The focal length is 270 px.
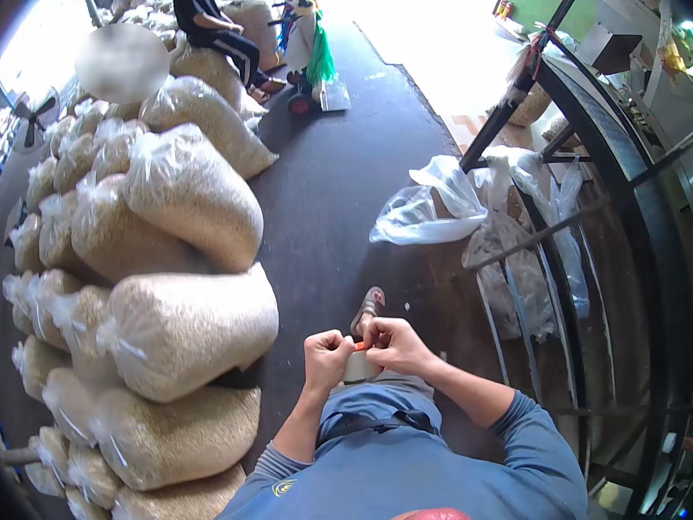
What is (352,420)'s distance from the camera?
0.48 meters

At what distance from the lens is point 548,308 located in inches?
58.16

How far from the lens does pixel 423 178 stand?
178.7 cm

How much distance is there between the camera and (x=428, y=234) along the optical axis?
155.5 cm

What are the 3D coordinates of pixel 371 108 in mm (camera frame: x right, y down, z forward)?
(200, -1290, 2007)

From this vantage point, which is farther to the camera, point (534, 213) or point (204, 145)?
point (534, 213)

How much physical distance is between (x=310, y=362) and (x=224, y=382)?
3.887 ft

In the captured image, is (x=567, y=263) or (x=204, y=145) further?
(x=567, y=263)

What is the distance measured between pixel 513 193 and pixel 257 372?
2.29 metres

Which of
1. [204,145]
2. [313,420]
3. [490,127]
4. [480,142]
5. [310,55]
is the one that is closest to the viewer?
[313,420]

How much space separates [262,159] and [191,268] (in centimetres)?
89.0

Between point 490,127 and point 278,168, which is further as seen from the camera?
point 278,168

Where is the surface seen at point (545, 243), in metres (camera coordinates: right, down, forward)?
(1.347, -0.115, 1.442)

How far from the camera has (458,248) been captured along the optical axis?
1.68 meters

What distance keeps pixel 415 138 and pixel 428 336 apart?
147.9cm

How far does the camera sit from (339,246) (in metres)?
1.63

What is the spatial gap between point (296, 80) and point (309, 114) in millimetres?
466

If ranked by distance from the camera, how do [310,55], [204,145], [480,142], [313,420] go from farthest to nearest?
[310,55]
[480,142]
[204,145]
[313,420]

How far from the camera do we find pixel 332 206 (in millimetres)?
1727

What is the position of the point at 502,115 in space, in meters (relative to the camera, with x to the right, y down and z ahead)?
(0.784, -0.742, 1.037)

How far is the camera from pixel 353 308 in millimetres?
1555

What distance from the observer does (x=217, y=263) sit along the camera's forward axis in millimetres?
1372

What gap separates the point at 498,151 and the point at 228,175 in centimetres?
171.5
